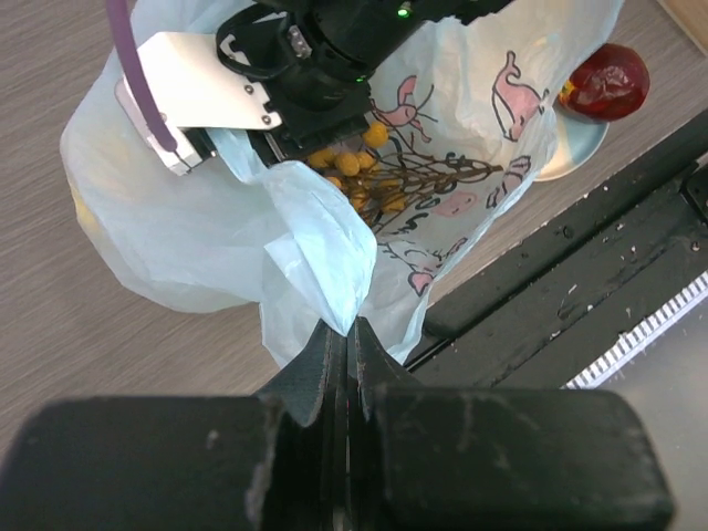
> The surface at (470, 288) farther than the surface at (319, 216) by (cm)? Use a full sentence.
Along the optical axis, the surface at (470, 288) lies beyond the surface at (319, 216) by 29.5 cm.
> Please tell me the depth of the surface at (356, 389) as seen from the camera. [cm] Use a full sentence.
Measured from the camera, the surface at (356, 389) is 8.4 cm away.
> Range to the surface at (328, 176) (cm)? Use a full sentence.
The surface at (328, 176) sits 38.2 cm from the camera.
> Under 6.5 cm from the camera, the surface at (214, 441)? Reply YES or NO.
YES
